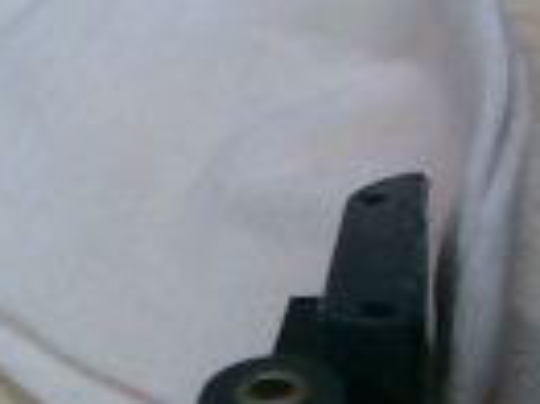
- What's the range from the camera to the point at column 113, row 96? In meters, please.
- 0.135m, roughly.
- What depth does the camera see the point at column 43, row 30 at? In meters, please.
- Estimated at 0.148m.
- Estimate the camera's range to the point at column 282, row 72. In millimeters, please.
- I'd estimate 130mm.
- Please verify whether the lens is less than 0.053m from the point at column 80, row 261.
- No.
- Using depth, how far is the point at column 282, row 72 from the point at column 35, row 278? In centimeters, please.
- Somewhere around 4.3cm.
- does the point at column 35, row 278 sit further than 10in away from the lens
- No.
